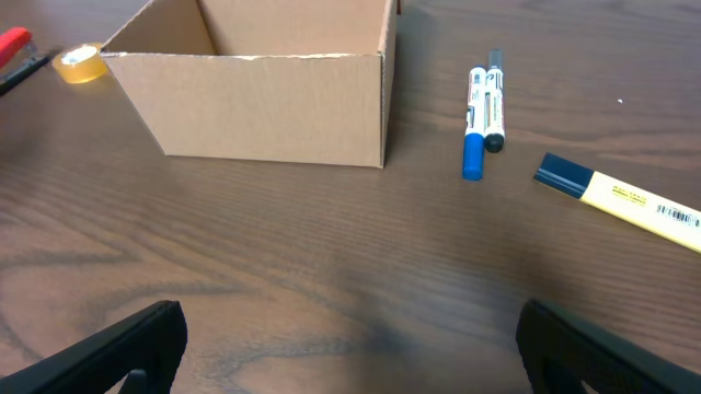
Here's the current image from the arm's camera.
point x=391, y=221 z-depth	25.2 centimetres
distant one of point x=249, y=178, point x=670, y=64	point x=670, y=64
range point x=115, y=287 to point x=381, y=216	18.6 centimetres
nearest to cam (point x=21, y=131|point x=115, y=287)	point x=115, y=287
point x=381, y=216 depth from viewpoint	25.5 centimetres
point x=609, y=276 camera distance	21.5 centimetres
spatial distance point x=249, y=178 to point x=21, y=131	25.4 centimetres
